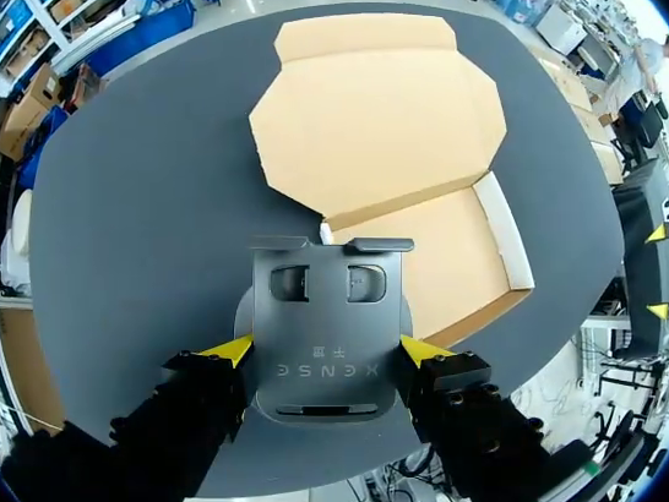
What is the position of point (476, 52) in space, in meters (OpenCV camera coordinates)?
(0.272, -0.372, 0.324)

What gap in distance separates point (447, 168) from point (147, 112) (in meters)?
0.400

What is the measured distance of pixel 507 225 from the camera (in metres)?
0.235

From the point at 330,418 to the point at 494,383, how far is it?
264 mm

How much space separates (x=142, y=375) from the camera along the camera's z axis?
21.3cm

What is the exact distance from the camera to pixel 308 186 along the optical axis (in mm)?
200

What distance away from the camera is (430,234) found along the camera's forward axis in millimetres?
259

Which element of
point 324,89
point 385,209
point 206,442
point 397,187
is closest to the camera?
point 206,442

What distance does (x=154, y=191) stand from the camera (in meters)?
0.246

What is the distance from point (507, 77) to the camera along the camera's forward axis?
32.1 centimetres

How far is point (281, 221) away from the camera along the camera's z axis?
0.251 m

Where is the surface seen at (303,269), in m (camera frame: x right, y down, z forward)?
(-0.012, 0.007, 0.101)

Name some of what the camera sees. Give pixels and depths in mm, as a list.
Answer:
- phone stand (327, 337): 97 mm

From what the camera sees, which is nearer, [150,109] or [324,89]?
[324,89]

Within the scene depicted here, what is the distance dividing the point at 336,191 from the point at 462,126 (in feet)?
0.475

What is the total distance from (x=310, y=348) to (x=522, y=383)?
33.2 centimetres

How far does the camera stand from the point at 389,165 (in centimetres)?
20.9

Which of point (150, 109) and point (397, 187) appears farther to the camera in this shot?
point (150, 109)
